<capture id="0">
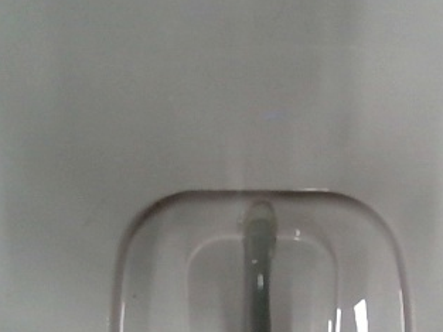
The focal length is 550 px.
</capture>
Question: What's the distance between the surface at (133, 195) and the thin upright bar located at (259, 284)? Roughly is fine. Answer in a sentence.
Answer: Measured in 3D, the distance from the surface at (133, 195) to the thin upright bar located at (259, 284) is 2 inches.

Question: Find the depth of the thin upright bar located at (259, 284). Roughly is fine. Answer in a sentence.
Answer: The thin upright bar located at (259, 284) lies at roughly 6 inches from the camera.

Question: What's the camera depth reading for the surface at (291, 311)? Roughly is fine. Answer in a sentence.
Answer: The surface at (291, 311) appears at a camera distance of 7 inches.

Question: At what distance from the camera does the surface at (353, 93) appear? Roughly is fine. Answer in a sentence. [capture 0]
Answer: From the look of it, the surface at (353, 93) is 6 inches from the camera.

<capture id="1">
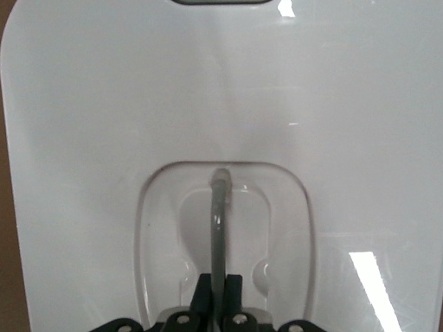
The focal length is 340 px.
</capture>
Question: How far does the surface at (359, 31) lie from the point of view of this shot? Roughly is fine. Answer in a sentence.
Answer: The camera is separated from the surface at (359, 31) by 6 inches.

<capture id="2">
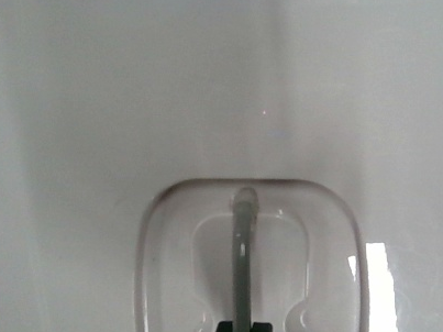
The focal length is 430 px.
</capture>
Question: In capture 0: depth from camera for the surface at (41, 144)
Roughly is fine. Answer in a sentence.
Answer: From the lens, the surface at (41, 144) is about 7 inches away.

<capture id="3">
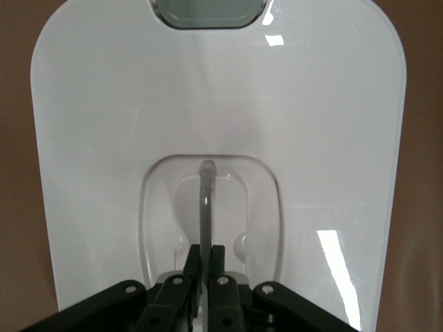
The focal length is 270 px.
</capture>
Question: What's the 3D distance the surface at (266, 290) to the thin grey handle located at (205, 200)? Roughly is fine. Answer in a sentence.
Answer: Going straight from the surface at (266, 290) to the thin grey handle located at (205, 200) covers 3 inches.

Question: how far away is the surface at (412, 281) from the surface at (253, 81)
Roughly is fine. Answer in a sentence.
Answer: In the real scene, the surface at (253, 81) and the surface at (412, 281) are separated by 20 inches, point to point.

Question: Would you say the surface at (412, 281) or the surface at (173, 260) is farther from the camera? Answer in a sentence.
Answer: Measured from the camera, the farther of the surface at (412, 281) and the surface at (173, 260) is the surface at (412, 281).

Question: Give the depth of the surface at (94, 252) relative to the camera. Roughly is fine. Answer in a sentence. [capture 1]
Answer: The scene depth at the surface at (94, 252) is 7 inches.

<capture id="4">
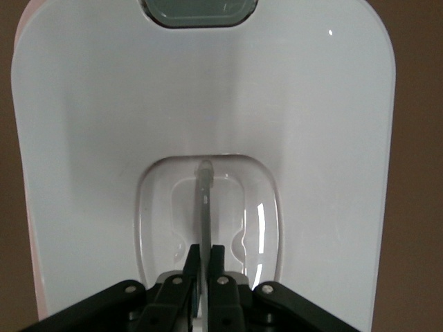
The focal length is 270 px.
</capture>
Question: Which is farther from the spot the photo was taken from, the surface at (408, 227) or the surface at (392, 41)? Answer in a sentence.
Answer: Given the surface at (408, 227) and the surface at (392, 41), the farther one from the lens is the surface at (408, 227).

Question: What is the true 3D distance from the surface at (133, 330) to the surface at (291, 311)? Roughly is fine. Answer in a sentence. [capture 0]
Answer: Measured in 3D, the distance from the surface at (133, 330) to the surface at (291, 311) is 2 inches.

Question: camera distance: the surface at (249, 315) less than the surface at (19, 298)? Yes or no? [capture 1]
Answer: yes

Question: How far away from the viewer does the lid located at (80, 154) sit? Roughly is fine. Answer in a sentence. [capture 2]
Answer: The camera sees the lid located at (80, 154) at a depth of 8 inches.

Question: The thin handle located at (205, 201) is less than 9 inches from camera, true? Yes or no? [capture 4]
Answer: yes

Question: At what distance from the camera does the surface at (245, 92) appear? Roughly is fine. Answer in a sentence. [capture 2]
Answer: The camera's distance to the surface at (245, 92) comes out to 8 inches.

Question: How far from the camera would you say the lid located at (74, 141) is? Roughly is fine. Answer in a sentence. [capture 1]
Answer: The camera's distance to the lid located at (74, 141) comes out to 7 inches.

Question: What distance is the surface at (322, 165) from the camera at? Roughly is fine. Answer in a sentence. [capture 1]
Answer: In camera coordinates, the surface at (322, 165) has a depth of 6 inches.

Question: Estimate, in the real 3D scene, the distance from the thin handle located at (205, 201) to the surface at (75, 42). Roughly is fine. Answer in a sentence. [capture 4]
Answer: The distance of the thin handle located at (205, 201) from the surface at (75, 42) is about 5 inches.

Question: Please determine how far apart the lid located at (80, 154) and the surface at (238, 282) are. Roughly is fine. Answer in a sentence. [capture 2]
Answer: The straight-line distance between the lid located at (80, 154) and the surface at (238, 282) is 4 inches.

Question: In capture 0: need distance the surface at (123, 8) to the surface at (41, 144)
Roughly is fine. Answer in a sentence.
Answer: Taking depth into account, the surface at (123, 8) and the surface at (41, 144) are 2 inches apart.

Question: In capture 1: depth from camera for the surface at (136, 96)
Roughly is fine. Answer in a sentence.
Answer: Relative to the camera, the surface at (136, 96) sits at a depth of 7 inches.

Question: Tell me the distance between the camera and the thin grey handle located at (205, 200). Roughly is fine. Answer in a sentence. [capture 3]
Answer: From where the picture was taken, the thin grey handle located at (205, 200) is about 6 inches away.

